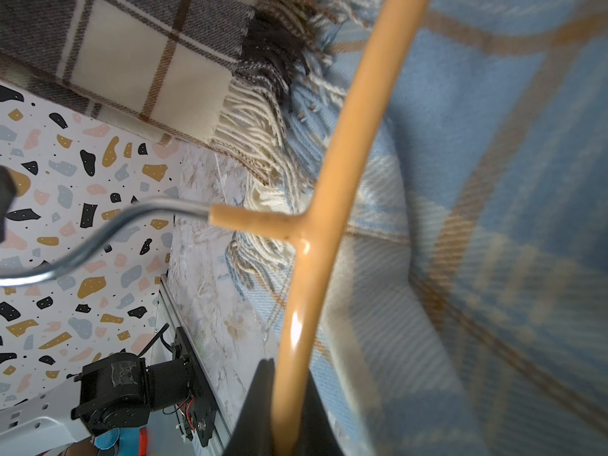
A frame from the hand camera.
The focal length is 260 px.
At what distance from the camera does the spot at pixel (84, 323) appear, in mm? 575 millimeters
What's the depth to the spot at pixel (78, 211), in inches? 20.4 inches
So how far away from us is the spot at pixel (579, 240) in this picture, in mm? 96 millimeters
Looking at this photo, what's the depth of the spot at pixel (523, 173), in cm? 10.7 centimeters
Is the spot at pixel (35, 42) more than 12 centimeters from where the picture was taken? yes
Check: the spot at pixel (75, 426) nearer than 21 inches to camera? yes
